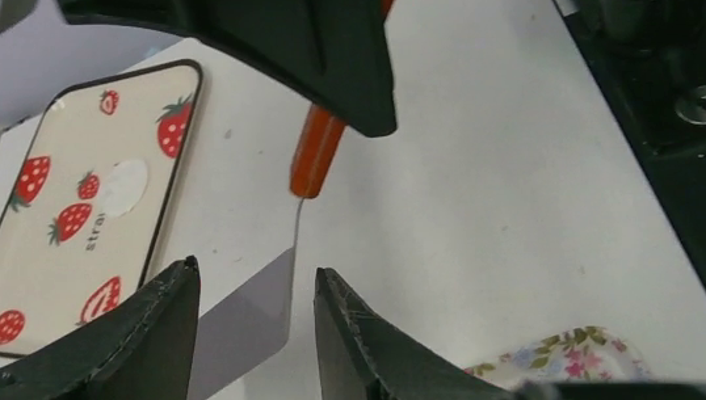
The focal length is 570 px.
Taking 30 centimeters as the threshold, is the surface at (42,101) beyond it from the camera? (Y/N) Y.
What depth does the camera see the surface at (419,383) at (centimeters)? 7.6 centimeters.
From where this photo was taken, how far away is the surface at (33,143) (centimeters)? 70.2 centimeters.
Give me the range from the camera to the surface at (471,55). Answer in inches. 19.9 inches.
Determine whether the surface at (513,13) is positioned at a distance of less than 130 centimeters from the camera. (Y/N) Y.
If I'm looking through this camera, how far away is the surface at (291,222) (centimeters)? 49.5 centimeters.
